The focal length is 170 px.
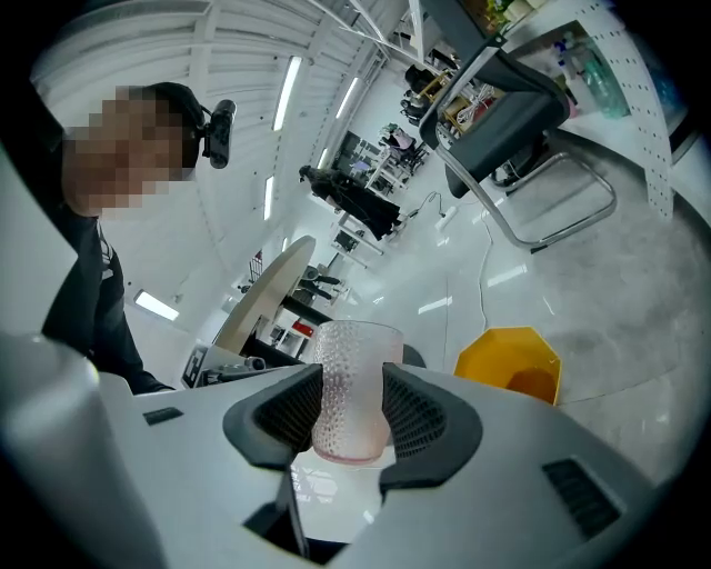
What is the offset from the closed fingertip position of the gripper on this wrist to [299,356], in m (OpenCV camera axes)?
(-1.256, 1.784, 3.587)

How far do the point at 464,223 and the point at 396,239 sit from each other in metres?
1.24

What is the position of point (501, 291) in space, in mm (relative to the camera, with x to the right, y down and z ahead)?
(612, 51, 551)

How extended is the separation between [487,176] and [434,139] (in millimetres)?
202

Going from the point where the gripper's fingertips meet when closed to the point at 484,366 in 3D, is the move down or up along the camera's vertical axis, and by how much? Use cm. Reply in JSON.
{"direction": "down", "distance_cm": 17.0}

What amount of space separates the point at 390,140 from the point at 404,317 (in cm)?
383.5

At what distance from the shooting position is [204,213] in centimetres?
227.5

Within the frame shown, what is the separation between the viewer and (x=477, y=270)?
0.73 meters

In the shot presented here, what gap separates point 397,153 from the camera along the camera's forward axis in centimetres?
320.6

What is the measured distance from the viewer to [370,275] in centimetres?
240.4

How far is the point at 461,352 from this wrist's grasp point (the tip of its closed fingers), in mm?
355

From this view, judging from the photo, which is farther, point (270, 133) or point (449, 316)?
point (270, 133)

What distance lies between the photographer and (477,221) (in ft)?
2.88

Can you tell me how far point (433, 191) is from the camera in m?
1.83

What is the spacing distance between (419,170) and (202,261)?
516.5 centimetres

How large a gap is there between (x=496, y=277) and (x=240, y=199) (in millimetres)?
4253

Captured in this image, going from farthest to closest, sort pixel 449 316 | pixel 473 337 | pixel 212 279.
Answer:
pixel 212 279
pixel 449 316
pixel 473 337

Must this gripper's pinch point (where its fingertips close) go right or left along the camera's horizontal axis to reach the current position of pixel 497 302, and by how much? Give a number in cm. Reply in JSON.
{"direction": "right", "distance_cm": 59.2}

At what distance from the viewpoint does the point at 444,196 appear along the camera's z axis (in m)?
1.48

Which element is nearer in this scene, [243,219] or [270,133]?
[270,133]

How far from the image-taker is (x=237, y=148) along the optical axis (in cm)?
203.7

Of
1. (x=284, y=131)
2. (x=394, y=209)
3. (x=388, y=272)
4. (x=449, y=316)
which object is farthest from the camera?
(x=284, y=131)

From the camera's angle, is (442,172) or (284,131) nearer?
(442,172)

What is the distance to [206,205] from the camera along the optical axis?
209.5cm

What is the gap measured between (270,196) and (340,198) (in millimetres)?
2247

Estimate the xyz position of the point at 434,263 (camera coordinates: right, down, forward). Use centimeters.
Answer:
(58.4, -10.9, 111.0)

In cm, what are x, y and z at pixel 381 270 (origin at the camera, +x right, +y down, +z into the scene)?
(36.7, -11.0, 207.4)
